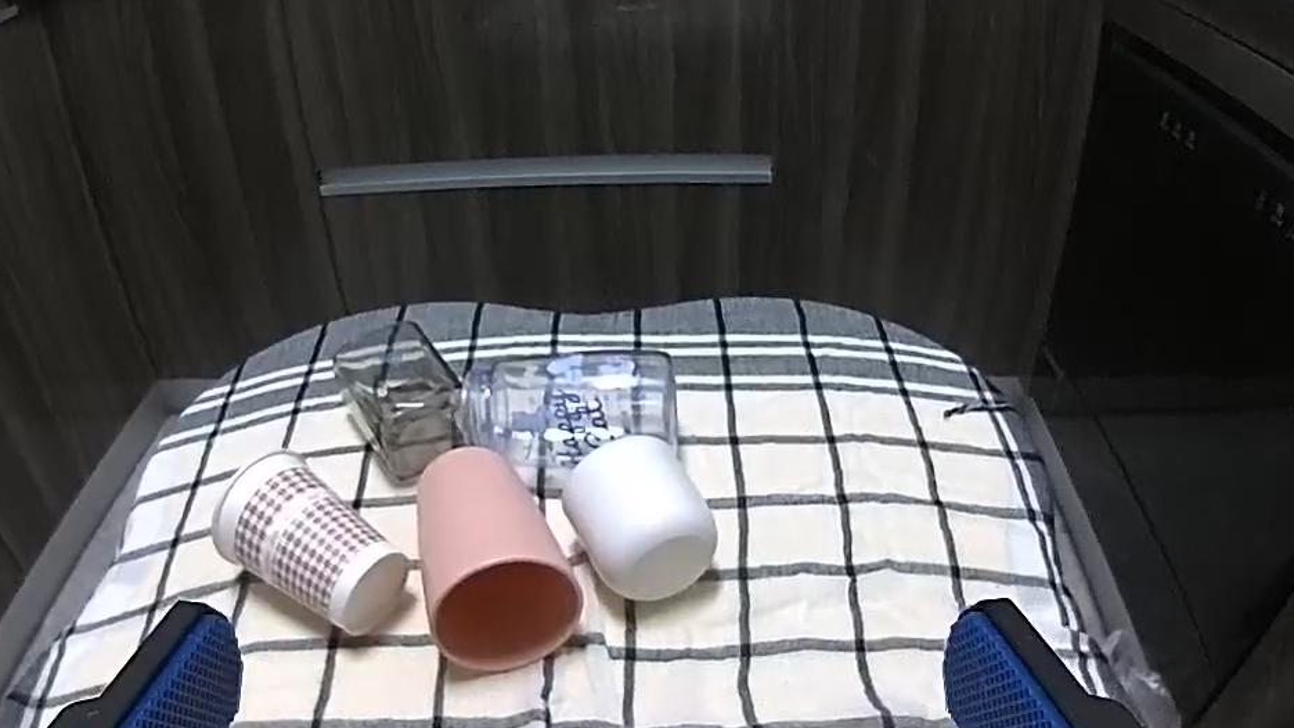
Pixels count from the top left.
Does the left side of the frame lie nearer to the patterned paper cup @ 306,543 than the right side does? yes
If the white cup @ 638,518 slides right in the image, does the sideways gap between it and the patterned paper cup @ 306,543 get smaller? no
